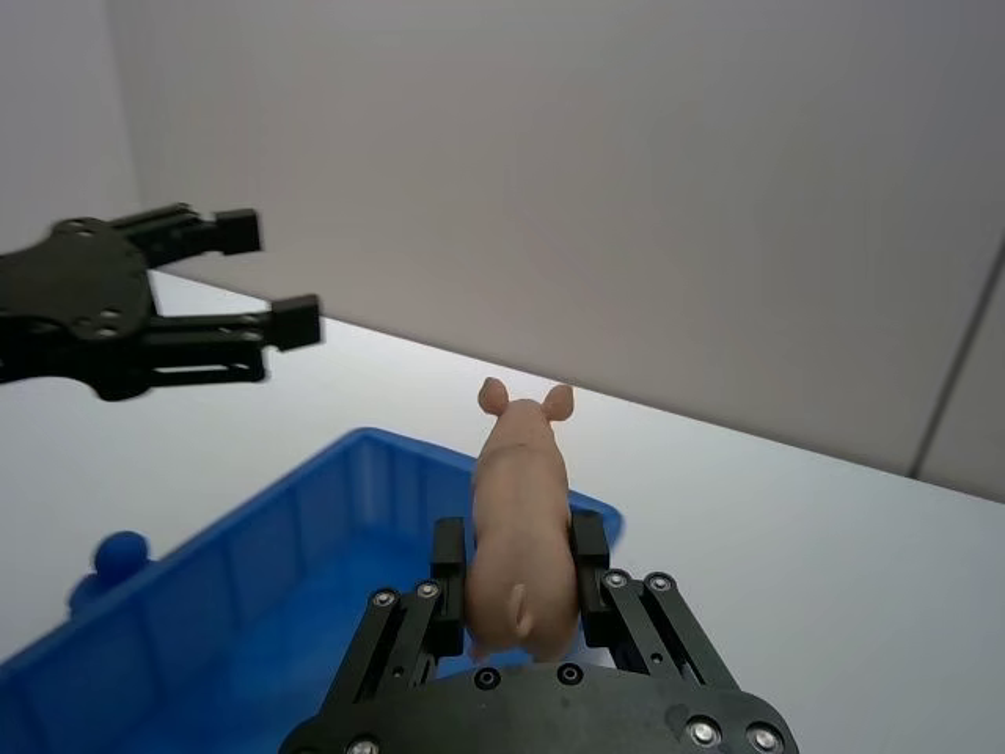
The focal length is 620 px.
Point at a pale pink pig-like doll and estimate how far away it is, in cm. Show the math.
Position in the image: (518, 509)
Opposite edges: (473, 519), (569, 519)
Apparent size = 569 - 473 = 96 px
Real size ~ 2.5 cm
Depth = focal length * real size / apparent size = 620 * 2.5 / 96 = 16.1 cm
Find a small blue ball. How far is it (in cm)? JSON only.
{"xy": [118, 552], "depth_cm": 32.7}
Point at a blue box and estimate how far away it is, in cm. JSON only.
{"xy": [314, 528], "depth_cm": 36.5}
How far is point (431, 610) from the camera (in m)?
0.133
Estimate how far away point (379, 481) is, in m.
0.398
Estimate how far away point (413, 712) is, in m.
0.098
